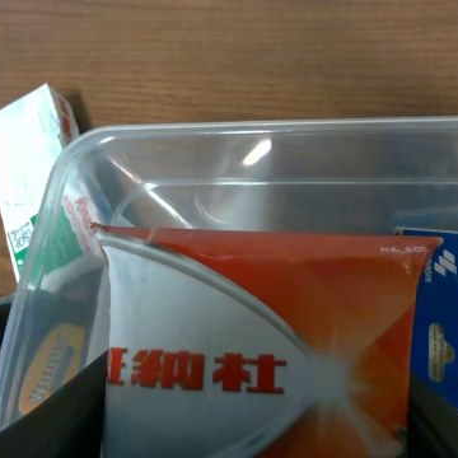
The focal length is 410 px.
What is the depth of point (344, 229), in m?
0.194
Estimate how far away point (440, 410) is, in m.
0.065
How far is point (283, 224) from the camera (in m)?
0.195
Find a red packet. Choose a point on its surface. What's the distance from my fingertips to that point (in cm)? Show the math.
Where the fingertips would meet: at (248, 378), depth: about 9.5 cm
Red packet: at (260, 331), depth: about 7.3 cm
Ahead = object depth - fingertip depth = 7.3 - 9.5 = -2.2 cm
Right of the fingertips: about 0.2 cm
Down from the fingertips: about -1.6 cm
Distance = sqrt(ahead^2 + right^2 + down^2) = sqrt((-2.2)^2 + 0.2^2 + (-1.6)^2) = 2.7 cm
